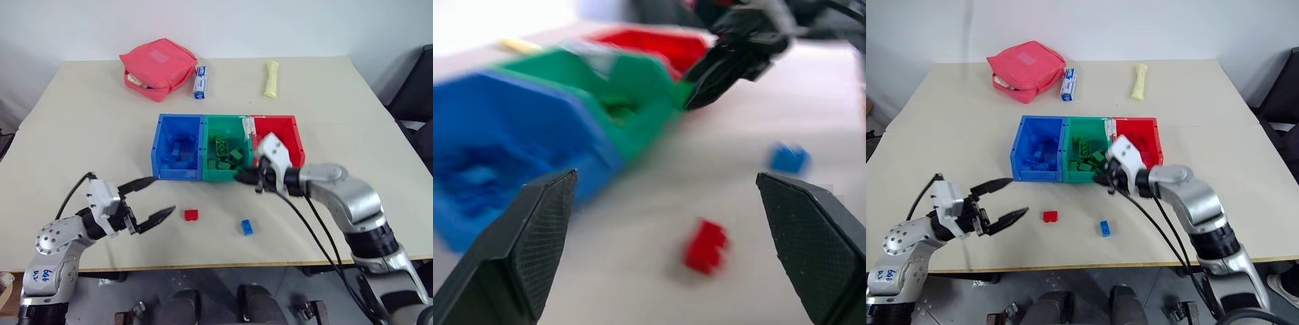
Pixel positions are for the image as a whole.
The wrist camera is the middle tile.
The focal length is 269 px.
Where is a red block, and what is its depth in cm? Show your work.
Location: (706, 245)
Edge pixels: (696, 270), (718, 224)
Apparent span = √((718 − 696)² + (270 − 224)²) = 51 px
Real span ≈ 3.6 cm
Depth = focal length × real span ÷ apparent span = 269 × 3.6 ÷ 51 = 19.0 cm
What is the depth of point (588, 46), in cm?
34.5
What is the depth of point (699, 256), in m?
0.175
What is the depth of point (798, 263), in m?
0.074
